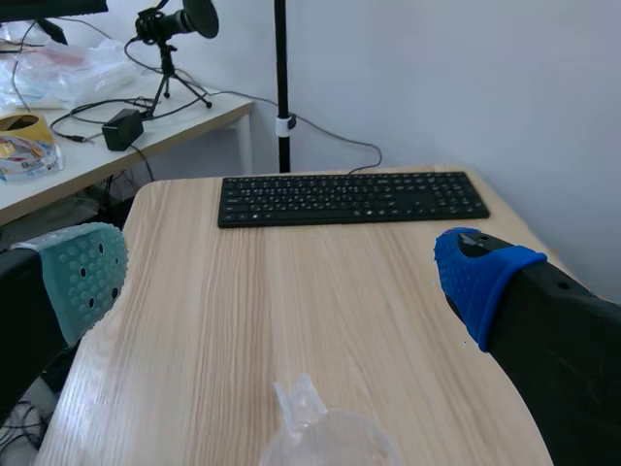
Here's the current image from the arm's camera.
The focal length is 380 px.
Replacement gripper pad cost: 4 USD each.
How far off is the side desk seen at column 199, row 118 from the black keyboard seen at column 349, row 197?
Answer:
0.446 metres
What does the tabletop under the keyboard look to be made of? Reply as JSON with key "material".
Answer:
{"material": "wood or wood-look laminate"}
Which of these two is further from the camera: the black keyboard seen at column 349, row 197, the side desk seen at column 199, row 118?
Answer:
the side desk
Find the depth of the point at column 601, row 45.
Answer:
0.512 metres
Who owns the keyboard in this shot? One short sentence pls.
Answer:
I can't tell who owns it from the photo.
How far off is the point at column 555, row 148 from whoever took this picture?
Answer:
0.607 metres
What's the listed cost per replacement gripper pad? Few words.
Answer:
4 USD each
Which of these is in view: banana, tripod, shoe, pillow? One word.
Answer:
Tripod
